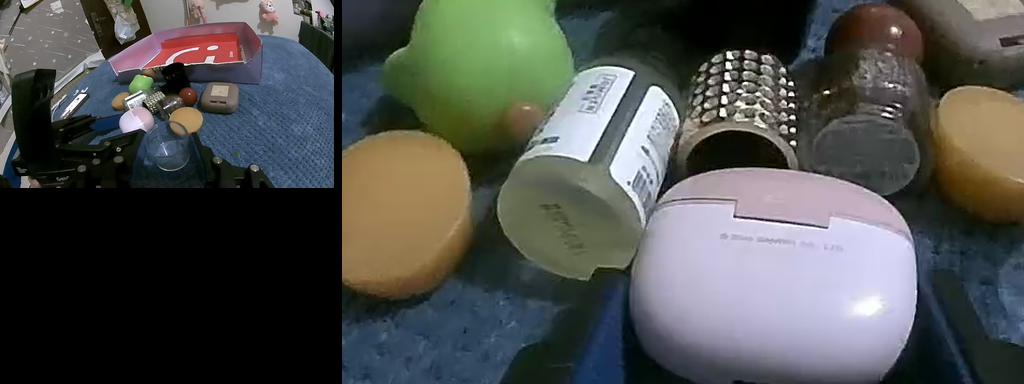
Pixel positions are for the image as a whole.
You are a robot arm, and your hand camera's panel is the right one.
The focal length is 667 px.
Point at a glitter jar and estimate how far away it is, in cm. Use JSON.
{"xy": [870, 119], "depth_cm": 12.9}
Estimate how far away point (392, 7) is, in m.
0.14
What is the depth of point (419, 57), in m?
0.12
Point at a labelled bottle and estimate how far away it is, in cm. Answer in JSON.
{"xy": [594, 167], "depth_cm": 10.7}
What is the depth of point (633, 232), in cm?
11.1
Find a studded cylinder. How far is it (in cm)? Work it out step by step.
Location: (741, 112)
Edge pixels: (684, 115), (798, 115)
Span in pixels = 798 − 684 = 114 px
True span ≈ 2.2 cm
Depth = focal length × true span ÷ span in pixels = 667 × 2.2 ÷ 114 = 12.9 cm
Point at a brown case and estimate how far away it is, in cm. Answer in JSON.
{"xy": [981, 26], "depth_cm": 16.7}
